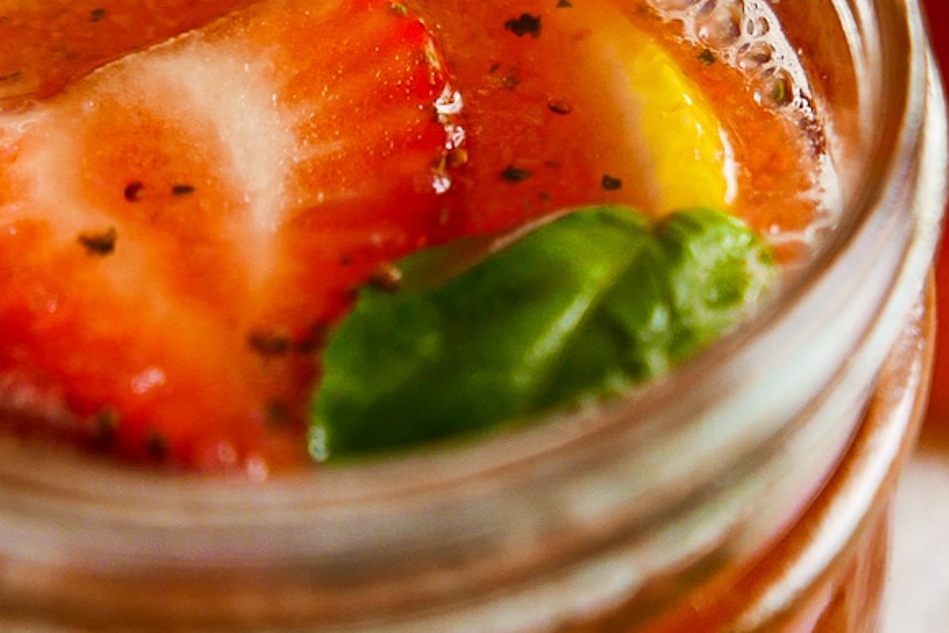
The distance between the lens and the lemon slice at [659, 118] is 6.8 inches.
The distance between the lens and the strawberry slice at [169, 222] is 6.6 inches.
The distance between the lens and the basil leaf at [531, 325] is 6.0 inches.
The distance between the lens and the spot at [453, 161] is 6.8 inches.
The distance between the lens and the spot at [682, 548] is 5.9 inches.
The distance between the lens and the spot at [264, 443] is 6.2 inches.
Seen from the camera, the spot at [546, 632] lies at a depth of 5.9 inches.
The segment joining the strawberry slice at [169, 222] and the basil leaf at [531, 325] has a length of 1.0 inches.
